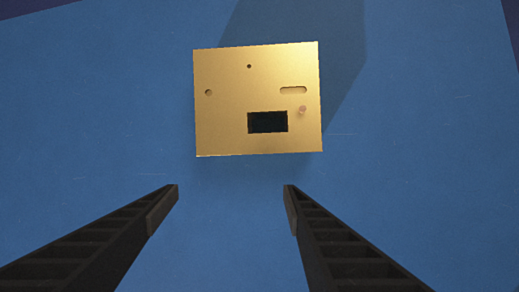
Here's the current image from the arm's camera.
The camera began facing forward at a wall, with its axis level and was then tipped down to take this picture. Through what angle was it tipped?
Around 87 deg.

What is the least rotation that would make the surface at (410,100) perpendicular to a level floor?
Around 90 deg.

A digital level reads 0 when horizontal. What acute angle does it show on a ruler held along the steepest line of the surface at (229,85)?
Around 0 deg.

